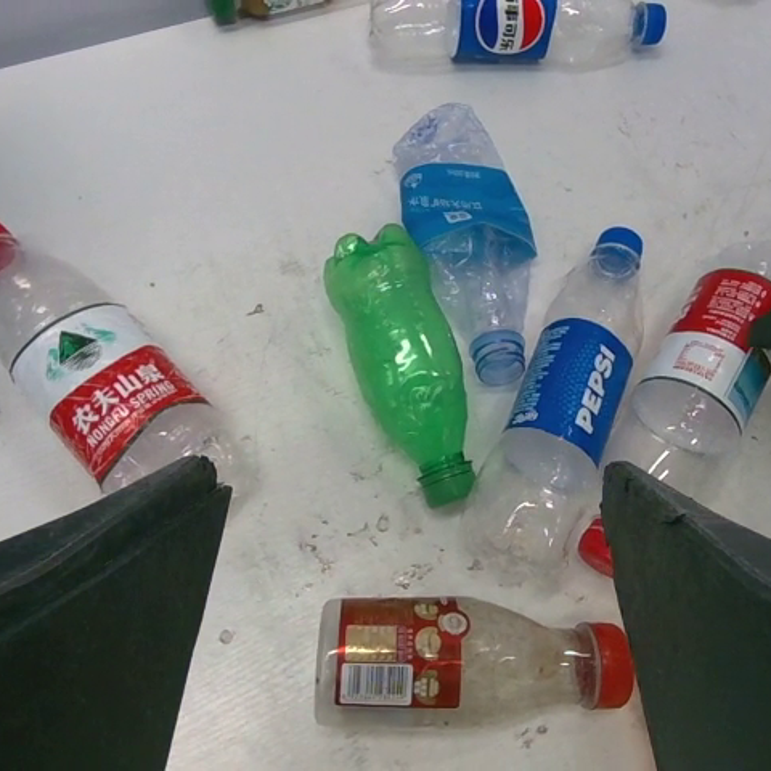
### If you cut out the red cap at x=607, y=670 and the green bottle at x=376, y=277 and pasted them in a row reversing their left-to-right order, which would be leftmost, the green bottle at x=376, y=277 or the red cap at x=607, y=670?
the red cap

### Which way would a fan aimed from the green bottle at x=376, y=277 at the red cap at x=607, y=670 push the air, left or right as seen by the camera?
right

